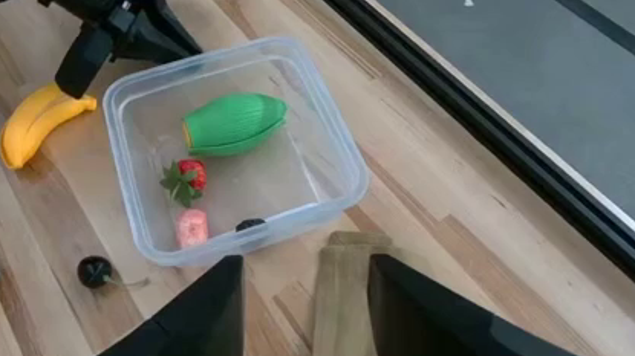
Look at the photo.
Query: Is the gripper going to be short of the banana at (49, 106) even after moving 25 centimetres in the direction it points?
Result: yes
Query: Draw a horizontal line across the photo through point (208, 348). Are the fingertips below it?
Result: No.
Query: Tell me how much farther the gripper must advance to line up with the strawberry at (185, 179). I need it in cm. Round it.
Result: It's 28 centimetres.
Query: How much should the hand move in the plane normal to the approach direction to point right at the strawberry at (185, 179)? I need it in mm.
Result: Go 74 millimetres left and 76 millimetres down.
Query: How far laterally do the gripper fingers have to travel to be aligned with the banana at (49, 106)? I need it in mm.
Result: Around 205 millimetres left.
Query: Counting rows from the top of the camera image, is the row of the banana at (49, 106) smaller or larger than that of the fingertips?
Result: The row number is smaller for the banana at (49, 106).
